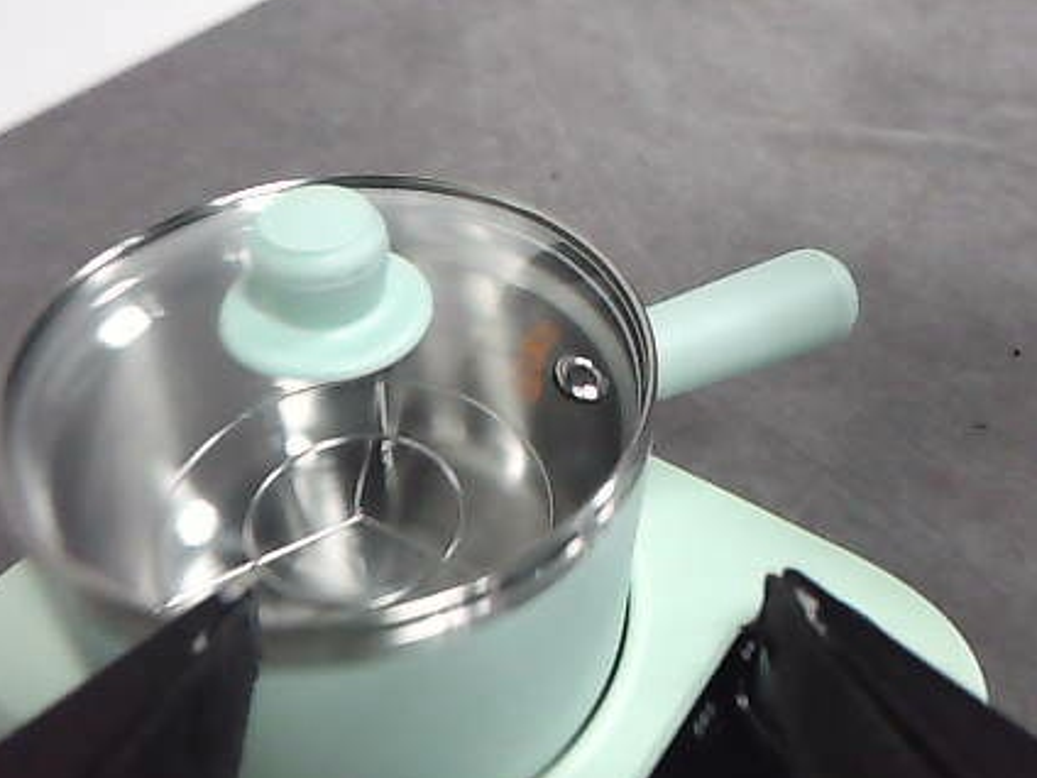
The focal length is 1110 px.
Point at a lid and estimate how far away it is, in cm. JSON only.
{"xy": [184, 463], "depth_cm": 30.7}
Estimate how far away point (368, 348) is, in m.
0.249
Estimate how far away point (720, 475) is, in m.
0.433
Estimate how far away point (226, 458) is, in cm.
31.8
